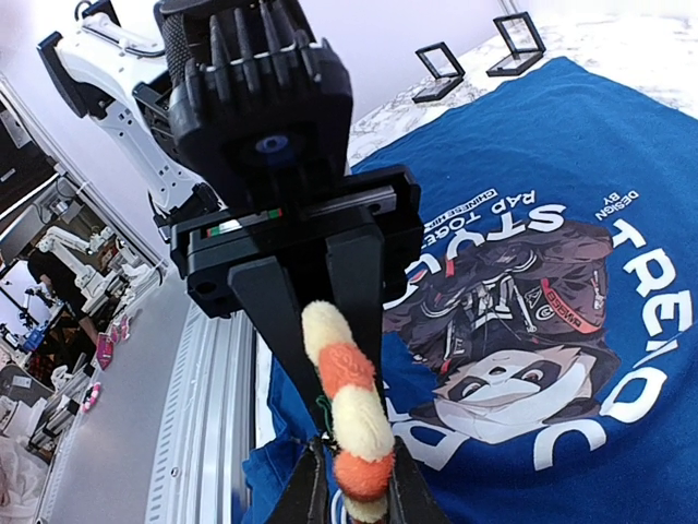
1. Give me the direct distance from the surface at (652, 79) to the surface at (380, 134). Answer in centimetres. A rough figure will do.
41 centimetres
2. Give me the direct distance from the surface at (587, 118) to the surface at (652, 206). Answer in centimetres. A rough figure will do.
14 centimetres
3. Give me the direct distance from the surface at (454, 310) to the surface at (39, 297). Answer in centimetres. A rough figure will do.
405 centimetres
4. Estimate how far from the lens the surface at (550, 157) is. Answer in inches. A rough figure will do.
11 inches
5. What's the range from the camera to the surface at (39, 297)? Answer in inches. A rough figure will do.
109 inches
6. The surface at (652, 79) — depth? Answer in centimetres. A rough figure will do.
26 centimetres
